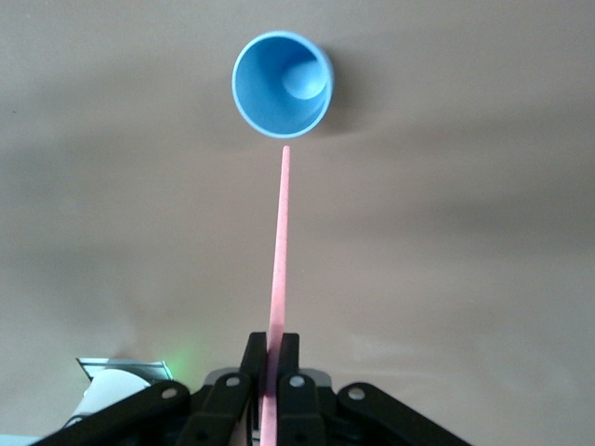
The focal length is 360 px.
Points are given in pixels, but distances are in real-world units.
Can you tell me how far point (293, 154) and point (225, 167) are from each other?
0.086 meters

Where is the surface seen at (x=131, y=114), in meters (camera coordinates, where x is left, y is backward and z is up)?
(0.200, -0.425, 0.131)

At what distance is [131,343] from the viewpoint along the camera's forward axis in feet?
2.068

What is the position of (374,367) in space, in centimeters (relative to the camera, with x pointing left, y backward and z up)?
(-11.4, -54.9, -21.9)

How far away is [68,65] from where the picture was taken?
1.349 feet

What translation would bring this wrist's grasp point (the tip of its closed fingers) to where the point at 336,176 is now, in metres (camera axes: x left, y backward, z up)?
(-0.052, -0.251, 0.115)

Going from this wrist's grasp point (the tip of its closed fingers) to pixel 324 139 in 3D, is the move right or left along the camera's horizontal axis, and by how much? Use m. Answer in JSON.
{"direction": "right", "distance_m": 0.038}

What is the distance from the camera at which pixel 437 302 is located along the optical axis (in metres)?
0.471

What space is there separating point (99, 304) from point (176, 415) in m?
0.582

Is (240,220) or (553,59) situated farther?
(240,220)

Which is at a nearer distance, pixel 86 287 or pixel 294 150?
pixel 294 150

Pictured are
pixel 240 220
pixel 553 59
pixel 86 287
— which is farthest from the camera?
pixel 86 287

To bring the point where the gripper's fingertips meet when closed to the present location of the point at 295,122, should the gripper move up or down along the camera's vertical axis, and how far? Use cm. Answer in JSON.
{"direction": "up", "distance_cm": 15.4}

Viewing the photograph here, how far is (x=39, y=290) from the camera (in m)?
0.610

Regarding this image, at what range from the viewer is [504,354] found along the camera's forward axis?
492 mm

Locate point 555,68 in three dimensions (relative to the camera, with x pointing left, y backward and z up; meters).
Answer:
(-0.234, -0.326, 0.143)

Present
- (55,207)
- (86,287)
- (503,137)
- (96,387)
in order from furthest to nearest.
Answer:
(96,387)
(86,287)
(55,207)
(503,137)

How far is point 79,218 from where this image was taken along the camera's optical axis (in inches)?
20.35

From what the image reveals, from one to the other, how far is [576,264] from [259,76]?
40.8 cm

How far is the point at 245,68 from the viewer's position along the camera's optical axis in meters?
0.296

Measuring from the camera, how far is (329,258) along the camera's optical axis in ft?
1.541

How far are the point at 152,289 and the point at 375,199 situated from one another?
1.208 feet

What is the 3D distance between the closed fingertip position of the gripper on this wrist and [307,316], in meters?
0.369

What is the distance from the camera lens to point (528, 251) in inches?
16.32

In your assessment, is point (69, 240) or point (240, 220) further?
point (69, 240)

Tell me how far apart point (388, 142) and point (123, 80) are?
0.307 m

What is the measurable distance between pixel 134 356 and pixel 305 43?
61.5cm
